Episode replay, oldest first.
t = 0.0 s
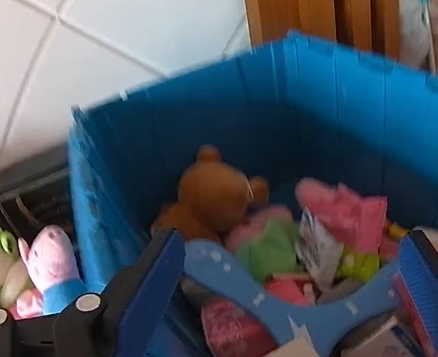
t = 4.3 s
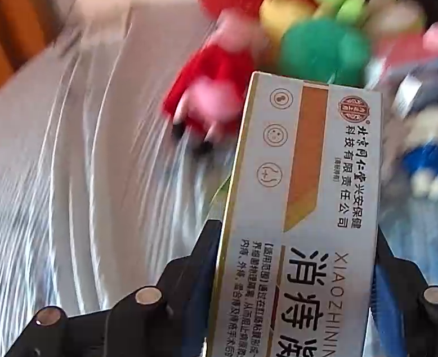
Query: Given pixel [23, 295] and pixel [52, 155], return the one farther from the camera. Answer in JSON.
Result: {"result": "pixel [52, 155]"}
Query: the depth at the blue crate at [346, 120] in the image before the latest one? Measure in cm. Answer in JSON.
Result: {"result_cm": 49.1}
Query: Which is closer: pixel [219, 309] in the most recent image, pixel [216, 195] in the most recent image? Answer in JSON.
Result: {"result": "pixel [219, 309] in the most recent image"}
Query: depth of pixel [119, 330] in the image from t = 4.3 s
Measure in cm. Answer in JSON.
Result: {"result_cm": 7.1}
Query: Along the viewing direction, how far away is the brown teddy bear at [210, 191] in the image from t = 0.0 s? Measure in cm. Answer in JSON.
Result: {"result_cm": 51.6}
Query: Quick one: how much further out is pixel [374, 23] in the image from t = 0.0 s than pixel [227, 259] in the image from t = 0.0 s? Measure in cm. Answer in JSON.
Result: {"result_cm": 49.3}
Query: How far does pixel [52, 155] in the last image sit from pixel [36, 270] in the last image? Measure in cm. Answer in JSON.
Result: {"result_cm": 17.9}
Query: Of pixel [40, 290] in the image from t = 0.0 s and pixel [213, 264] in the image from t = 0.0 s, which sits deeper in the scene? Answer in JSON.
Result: {"result": "pixel [40, 290] in the image from t = 0.0 s"}
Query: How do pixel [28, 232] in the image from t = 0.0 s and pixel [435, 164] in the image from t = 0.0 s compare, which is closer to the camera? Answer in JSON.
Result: {"result": "pixel [435, 164] in the image from t = 0.0 s"}
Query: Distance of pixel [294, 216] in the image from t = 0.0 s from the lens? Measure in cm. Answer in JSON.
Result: {"result_cm": 57.3}
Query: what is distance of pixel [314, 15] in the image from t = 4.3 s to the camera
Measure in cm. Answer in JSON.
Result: {"result_cm": 42.1}
